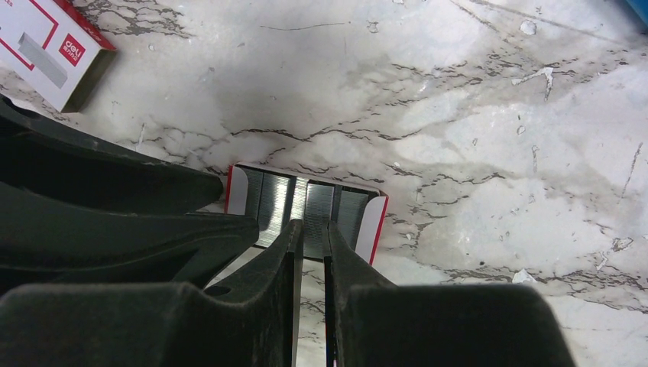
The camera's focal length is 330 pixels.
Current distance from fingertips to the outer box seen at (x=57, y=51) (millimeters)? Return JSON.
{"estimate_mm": 138}
